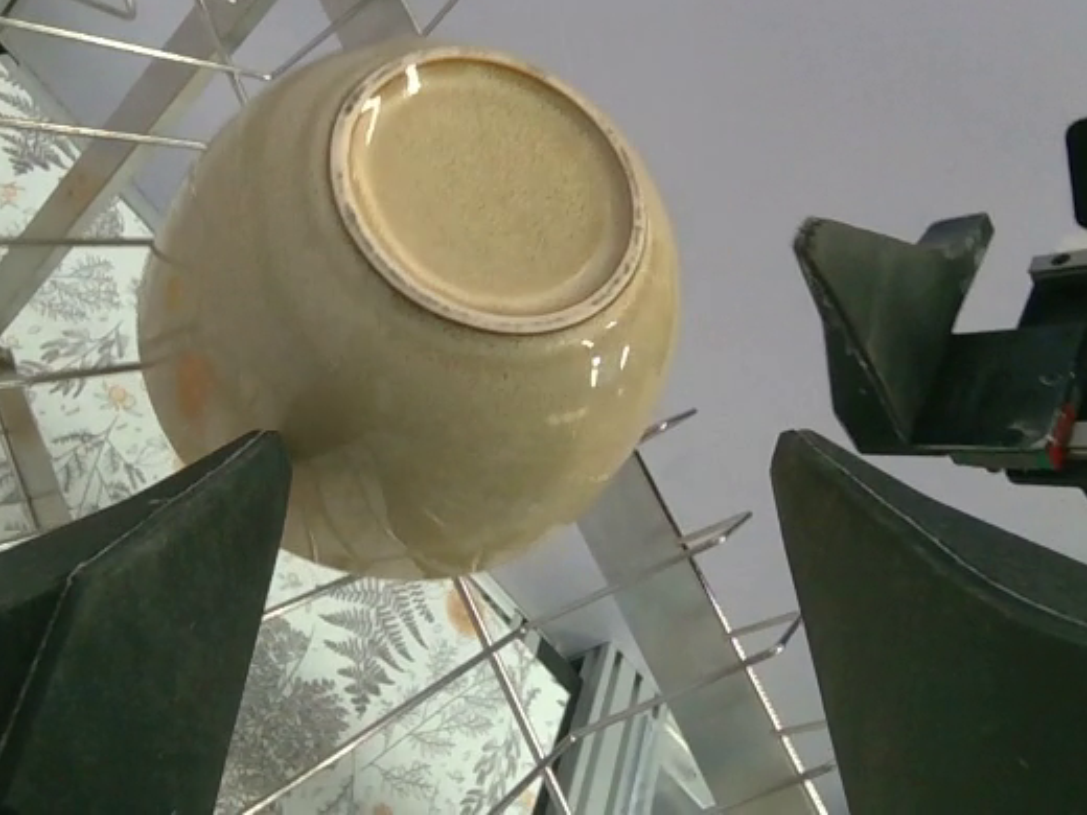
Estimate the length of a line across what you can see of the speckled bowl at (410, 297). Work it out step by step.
Actual size ≈ 8.1 cm
Edge pixels: (291, 450), (589, 105)
Size in pixels = √((589 - 291)² + (450 - 105)²) = 456 px
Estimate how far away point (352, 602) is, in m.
0.621
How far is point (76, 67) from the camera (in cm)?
66.3
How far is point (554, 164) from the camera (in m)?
0.159
